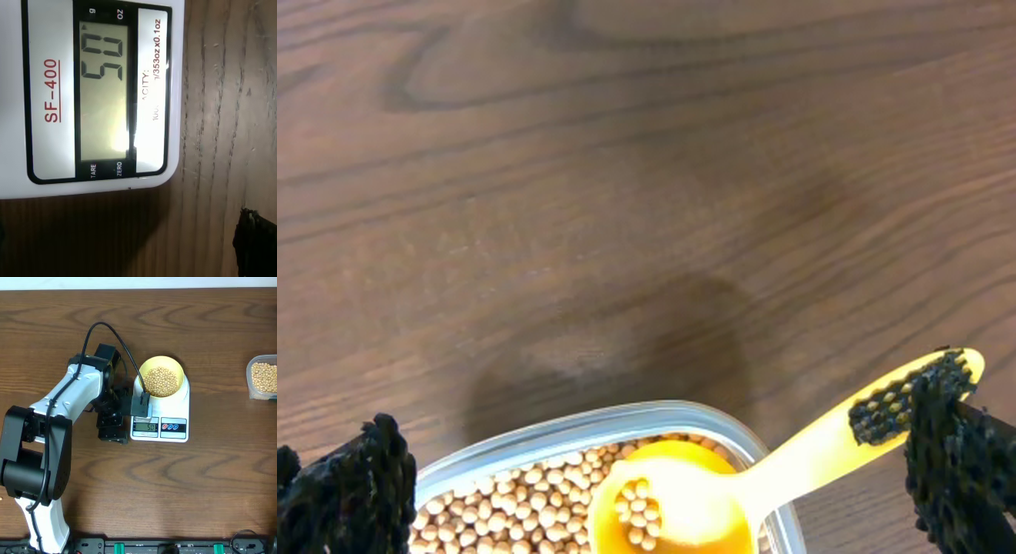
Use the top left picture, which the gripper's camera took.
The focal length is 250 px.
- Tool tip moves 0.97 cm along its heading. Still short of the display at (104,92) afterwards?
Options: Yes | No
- Yes
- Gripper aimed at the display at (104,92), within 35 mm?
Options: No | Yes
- No
